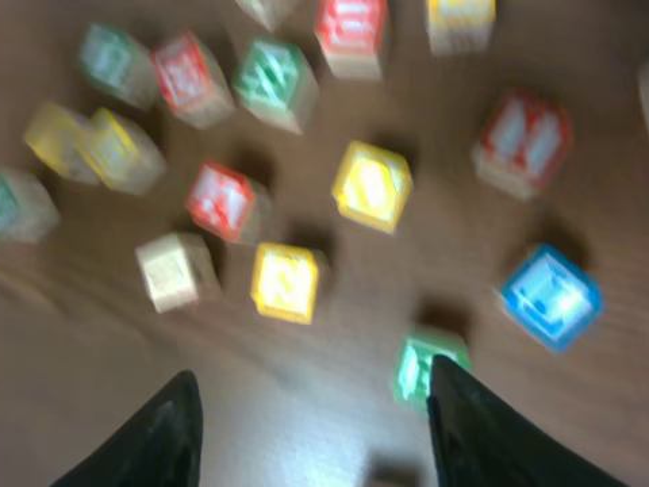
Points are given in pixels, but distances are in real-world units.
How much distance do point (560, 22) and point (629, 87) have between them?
47 mm

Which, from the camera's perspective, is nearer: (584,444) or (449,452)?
(449,452)

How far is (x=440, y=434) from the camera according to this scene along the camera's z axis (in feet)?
0.294

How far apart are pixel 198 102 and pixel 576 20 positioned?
0.203 metres

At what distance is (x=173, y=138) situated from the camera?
278 mm

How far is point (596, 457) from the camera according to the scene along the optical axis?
0.215m

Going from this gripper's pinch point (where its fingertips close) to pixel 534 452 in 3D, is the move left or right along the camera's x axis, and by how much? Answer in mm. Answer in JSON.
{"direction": "right", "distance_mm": 33}

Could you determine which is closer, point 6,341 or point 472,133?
point 472,133

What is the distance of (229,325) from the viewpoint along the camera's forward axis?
10.32 inches

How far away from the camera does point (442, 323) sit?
0.768ft

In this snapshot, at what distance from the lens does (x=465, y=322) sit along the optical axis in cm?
23.1

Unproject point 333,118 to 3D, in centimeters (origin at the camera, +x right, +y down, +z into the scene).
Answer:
(0.5, -7.2, 25.4)

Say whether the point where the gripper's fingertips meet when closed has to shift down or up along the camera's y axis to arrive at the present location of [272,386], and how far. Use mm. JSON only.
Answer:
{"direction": "down", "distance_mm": 49}

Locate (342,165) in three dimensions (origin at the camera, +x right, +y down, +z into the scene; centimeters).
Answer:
(1.0, -4.4, 25.1)

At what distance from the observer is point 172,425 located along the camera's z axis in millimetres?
76

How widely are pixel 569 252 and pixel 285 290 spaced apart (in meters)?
0.142

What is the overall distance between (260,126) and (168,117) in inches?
2.58

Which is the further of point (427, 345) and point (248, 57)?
point (248, 57)

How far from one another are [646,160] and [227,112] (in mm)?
225

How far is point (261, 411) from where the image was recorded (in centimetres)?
25.5

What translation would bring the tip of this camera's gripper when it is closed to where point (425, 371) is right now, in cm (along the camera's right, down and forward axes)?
(5.1, 2.5, 11.1)

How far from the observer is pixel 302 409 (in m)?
0.249

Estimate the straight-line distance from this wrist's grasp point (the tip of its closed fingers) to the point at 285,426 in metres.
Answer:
0.172

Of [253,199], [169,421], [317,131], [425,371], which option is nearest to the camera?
[169,421]

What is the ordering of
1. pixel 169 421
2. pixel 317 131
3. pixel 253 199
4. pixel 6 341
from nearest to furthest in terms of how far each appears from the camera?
pixel 169 421
pixel 253 199
pixel 317 131
pixel 6 341

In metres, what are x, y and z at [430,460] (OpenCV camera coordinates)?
(0.055, 0.114, 0.232)

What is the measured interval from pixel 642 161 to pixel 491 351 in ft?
0.383
